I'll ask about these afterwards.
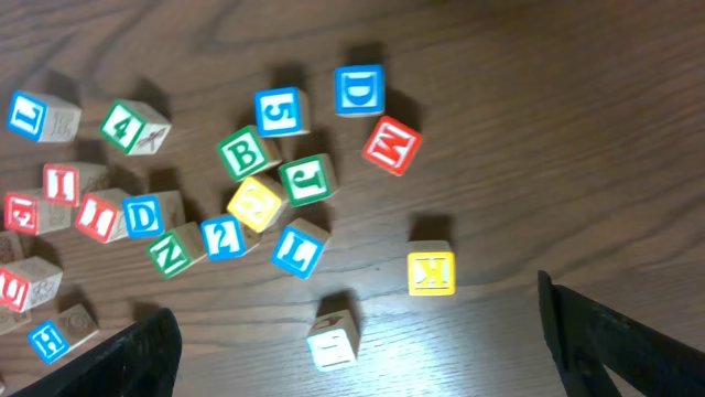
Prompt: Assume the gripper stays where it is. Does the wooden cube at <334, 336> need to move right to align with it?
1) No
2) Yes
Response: 2

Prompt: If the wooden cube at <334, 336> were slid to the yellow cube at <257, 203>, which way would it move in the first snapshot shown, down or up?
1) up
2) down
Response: 1

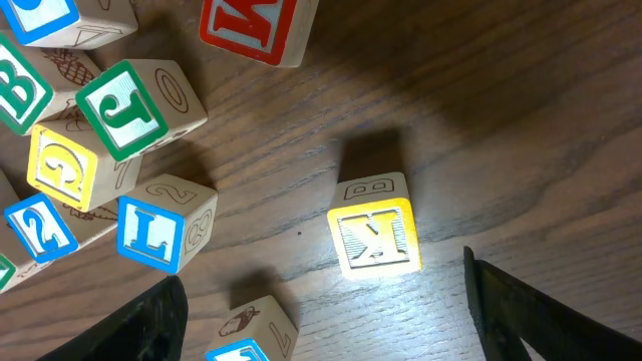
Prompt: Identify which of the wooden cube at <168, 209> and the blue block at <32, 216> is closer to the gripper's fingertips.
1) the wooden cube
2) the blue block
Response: 1

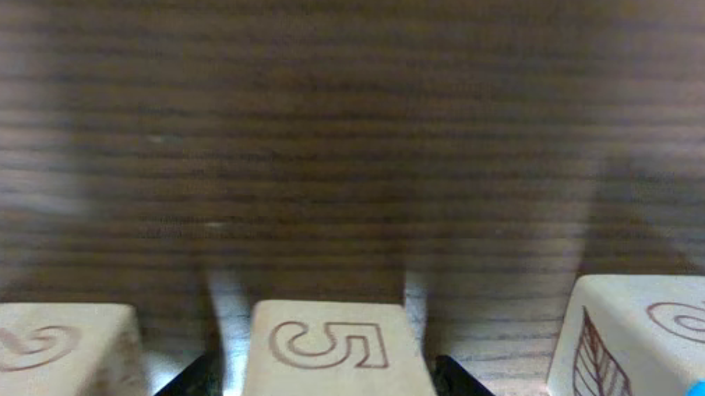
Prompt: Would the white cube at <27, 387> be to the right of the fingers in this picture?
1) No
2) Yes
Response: 1

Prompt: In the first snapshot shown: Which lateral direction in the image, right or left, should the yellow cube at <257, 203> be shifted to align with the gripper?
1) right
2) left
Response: 1

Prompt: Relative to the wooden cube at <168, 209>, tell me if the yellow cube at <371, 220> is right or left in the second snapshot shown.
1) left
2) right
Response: 2

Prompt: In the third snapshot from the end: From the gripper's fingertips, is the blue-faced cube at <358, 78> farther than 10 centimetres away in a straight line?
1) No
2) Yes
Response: 2

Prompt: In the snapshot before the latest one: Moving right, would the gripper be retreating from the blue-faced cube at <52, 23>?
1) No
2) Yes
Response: 2

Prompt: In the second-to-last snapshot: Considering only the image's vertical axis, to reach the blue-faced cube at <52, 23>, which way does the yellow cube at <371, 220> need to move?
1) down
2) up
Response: 2

